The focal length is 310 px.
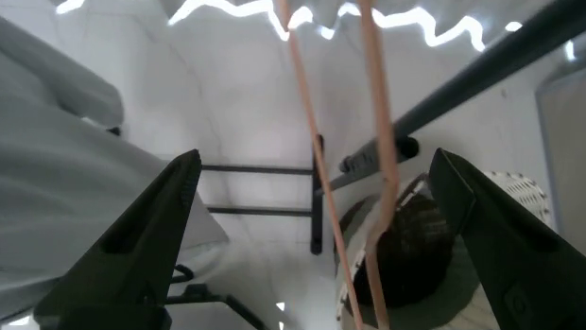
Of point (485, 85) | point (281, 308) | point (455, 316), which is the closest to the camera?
point (485, 85)

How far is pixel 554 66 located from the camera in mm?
1231

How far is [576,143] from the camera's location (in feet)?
3.403

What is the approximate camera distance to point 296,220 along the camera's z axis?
1.045 m

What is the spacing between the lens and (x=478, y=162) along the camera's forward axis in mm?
1121

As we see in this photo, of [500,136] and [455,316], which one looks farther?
[500,136]

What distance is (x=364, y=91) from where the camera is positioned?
3.751 ft

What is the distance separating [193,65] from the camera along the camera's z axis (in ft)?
3.659

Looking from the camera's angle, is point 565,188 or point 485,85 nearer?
point 485,85

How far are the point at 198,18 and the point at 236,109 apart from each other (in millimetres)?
390

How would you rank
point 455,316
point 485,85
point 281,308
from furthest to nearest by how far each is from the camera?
1. point 281,308
2. point 455,316
3. point 485,85

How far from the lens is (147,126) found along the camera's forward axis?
1064 mm

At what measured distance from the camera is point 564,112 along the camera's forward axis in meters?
1.080

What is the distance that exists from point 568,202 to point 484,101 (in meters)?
0.455

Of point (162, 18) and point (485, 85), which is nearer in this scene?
point (485, 85)

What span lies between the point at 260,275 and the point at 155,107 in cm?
69.0

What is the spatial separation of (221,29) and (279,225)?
758 millimetres

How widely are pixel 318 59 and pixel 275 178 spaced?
484mm

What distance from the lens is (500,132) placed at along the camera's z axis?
1153 millimetres

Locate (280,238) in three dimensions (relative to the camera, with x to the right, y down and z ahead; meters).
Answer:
(-0.045, 0.248, 1.031)

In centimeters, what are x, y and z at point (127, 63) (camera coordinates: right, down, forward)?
(-60.5, -36.9, 109.8)

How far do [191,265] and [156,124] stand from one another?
1.640ft

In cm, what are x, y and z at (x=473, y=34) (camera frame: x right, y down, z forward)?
(72.0, -52.1, 120.5)
